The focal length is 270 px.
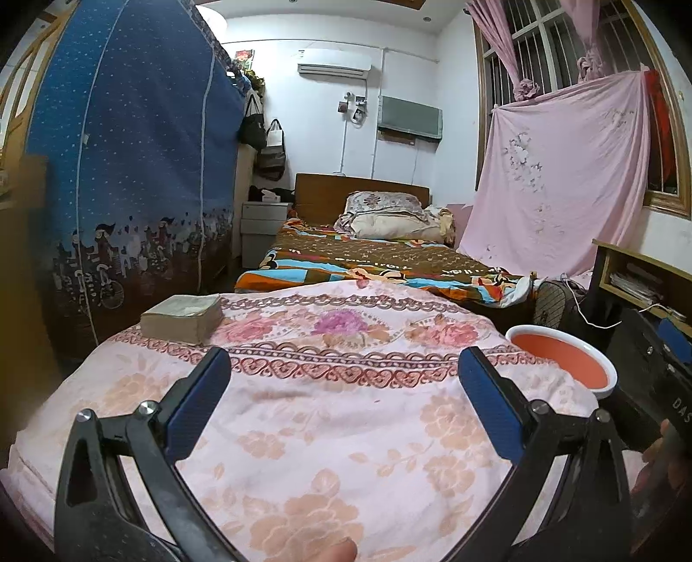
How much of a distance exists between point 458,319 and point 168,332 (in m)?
0.427

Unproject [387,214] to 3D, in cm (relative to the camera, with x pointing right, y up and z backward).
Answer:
(40.0, 53.2, -224.6)

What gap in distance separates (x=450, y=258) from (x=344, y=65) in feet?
7.501

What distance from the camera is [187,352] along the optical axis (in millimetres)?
258

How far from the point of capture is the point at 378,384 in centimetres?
24.8

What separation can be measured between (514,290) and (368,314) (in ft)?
2.697

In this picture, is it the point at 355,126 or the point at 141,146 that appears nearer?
the point at 141,146

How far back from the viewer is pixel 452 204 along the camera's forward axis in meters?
2.327

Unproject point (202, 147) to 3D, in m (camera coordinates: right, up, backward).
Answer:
(-0.704, 0.649, -1.103)

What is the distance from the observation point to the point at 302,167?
2.605 m

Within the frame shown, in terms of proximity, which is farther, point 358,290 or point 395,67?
point 395,67

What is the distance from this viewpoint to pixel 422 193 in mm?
2711

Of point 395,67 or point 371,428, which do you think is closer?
point 371,428

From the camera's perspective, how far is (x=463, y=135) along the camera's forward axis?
2051 mm

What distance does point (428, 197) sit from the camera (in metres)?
2.734

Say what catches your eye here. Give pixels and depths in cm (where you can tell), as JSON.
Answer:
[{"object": "tissue pack", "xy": [184, 317], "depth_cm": 28.3}, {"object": "tabletop", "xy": [346, 415], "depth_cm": 20.0}, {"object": "whole red basin", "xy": [562, 361]}, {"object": "brown bedspread", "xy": [389, 255]}]

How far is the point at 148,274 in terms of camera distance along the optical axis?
793 millimetres

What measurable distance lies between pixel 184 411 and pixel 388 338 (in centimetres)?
29.5
